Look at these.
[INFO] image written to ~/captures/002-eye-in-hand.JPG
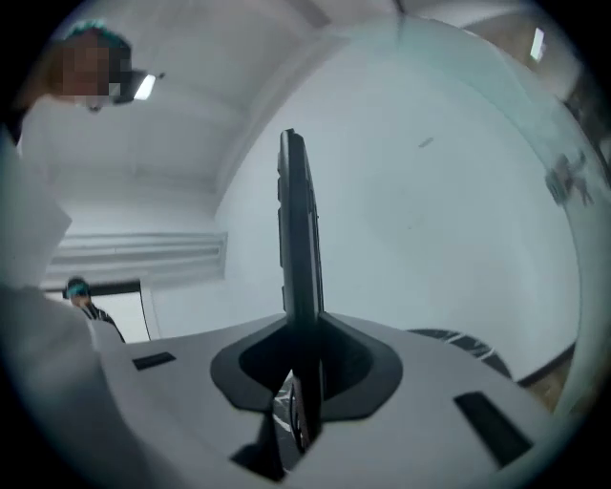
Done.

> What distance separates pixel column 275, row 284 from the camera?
109.6cm
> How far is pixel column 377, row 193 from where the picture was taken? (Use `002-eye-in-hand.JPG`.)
62.8cm
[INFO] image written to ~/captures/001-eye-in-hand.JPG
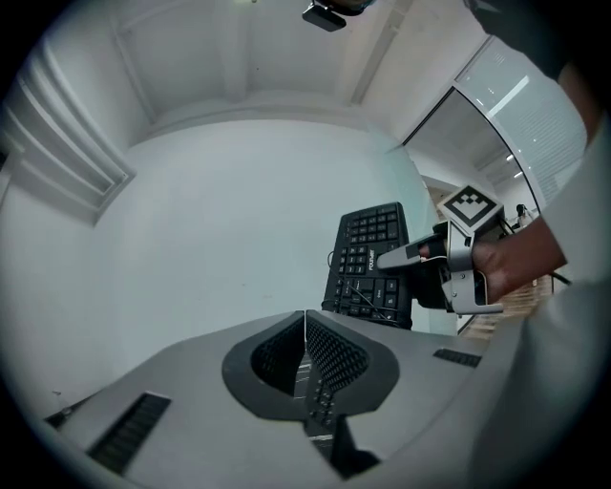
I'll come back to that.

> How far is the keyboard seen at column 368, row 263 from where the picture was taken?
23.8cm
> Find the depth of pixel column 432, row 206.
122.3cm
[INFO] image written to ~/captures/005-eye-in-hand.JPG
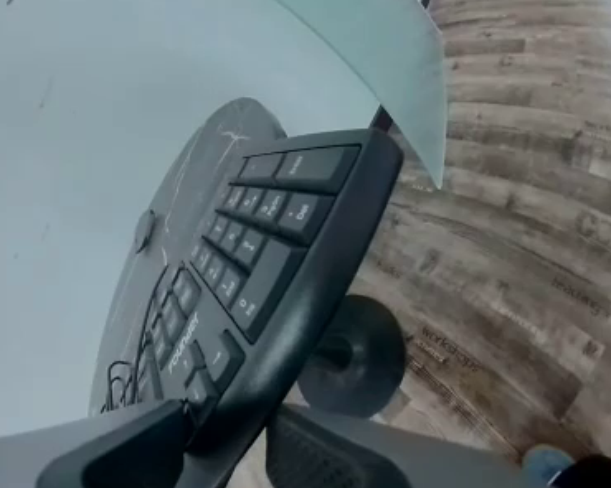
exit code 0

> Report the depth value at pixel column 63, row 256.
54.9cm
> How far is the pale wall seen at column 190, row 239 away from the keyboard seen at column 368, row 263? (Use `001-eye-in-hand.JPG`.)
95.9cm
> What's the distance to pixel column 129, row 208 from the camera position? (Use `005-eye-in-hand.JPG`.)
64.8cm
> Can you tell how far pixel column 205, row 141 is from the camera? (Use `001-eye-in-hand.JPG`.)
95.2cm
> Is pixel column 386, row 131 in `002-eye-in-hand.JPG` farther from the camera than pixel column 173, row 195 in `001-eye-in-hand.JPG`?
no
